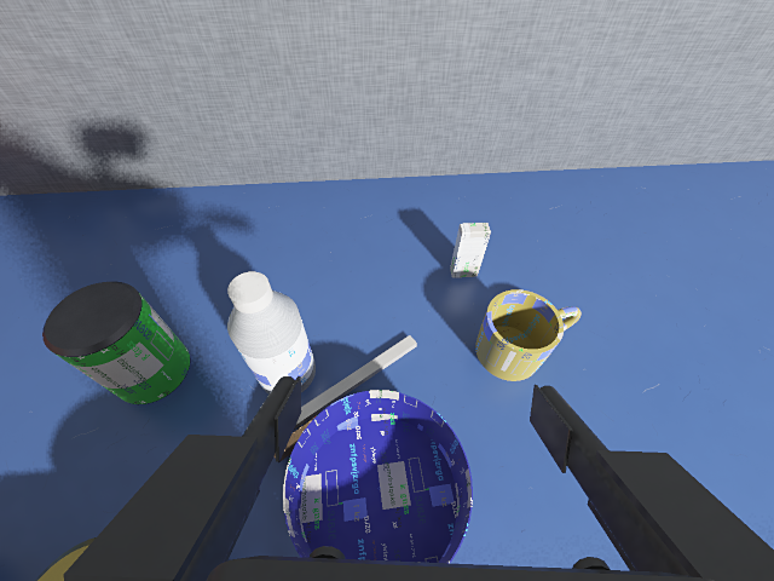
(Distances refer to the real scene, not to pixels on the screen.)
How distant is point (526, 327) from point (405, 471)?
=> Roughly 20 centimeters.
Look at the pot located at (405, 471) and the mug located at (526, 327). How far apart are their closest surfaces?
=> Roughly 9 centimeters.
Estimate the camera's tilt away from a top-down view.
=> Roughly 37 degrees.
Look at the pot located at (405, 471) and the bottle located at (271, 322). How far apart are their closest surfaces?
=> Roughly 5 centimeters.
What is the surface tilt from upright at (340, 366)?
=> Roughly 90 degrees.
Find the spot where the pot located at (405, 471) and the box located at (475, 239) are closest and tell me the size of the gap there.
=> Roughly 19 centimeters.
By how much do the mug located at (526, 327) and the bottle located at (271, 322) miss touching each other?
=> Roughly 17 centimeters.
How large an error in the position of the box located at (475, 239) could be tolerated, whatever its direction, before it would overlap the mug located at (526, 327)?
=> Roughly 7 centimeters.
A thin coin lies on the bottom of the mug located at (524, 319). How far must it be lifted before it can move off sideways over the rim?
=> Roughly 6 centimeters.
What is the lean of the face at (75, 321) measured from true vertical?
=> Roughly 90 degrees.
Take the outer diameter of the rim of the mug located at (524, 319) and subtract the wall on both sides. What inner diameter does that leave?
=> Roughly 6 centimeters.
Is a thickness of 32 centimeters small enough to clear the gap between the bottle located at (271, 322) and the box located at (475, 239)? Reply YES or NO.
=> NO.
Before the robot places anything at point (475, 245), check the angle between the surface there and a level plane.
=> Roughly 90 degrees.
